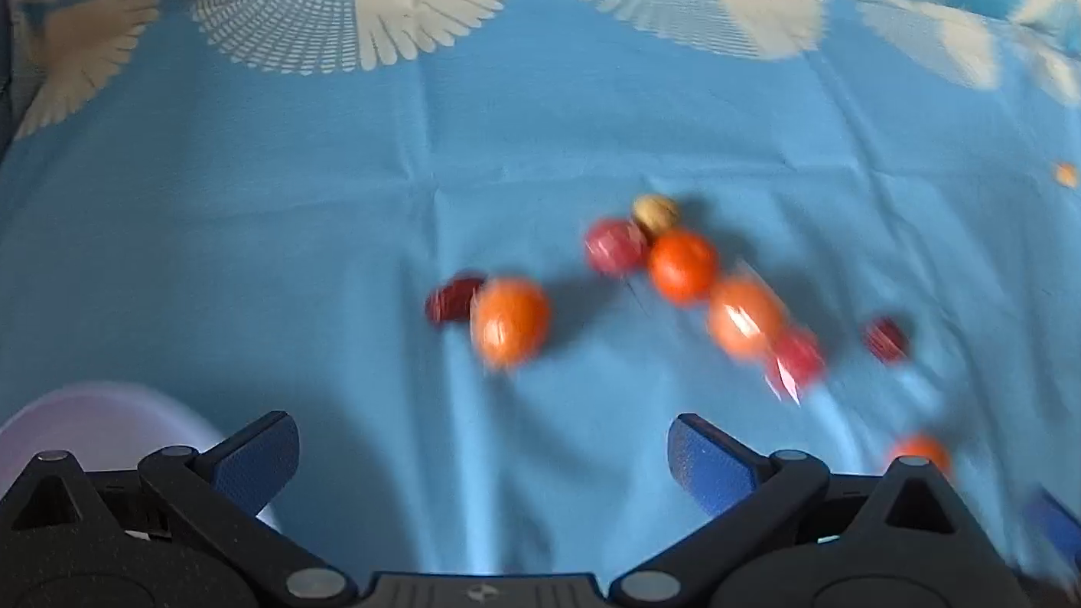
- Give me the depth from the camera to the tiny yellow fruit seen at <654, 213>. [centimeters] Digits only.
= 28.1
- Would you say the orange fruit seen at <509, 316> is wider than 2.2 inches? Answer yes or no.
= no
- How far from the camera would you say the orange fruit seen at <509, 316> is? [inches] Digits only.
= 9.7
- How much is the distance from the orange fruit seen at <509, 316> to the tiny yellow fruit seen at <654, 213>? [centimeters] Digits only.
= 9.7
